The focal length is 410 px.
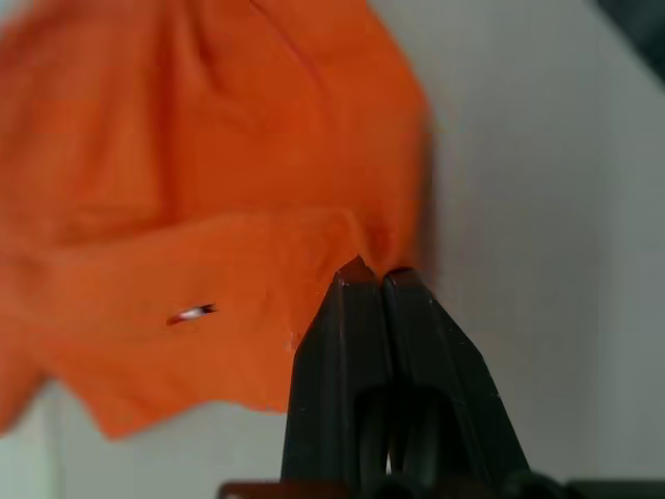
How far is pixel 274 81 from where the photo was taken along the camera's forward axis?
0.179 m

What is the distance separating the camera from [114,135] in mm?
188

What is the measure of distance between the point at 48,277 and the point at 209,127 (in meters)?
0.100

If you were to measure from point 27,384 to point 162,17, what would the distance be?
19.4 cm

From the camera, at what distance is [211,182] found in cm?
17.7

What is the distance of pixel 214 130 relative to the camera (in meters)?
0.183

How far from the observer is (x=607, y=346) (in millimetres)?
153

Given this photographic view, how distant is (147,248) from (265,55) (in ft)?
0.320

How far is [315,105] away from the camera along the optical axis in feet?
0.556

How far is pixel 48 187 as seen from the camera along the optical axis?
0.195 meters

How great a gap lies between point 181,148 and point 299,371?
14.9cm

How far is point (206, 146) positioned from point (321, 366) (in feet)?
0.477

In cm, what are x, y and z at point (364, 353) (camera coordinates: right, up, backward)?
(0.5, -1.6, -6.3)

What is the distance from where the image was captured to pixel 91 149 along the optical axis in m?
0.191

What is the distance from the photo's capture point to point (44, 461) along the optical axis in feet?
0.736

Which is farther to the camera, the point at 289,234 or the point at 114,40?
the point at 114,40

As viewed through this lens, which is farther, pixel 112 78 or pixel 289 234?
pixel 112 78

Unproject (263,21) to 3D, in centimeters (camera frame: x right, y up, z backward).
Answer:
(-2.9, 9.9, -17.9)

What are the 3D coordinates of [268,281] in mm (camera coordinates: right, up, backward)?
(-20, -11, -134)

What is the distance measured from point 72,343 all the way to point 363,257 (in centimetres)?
15.7
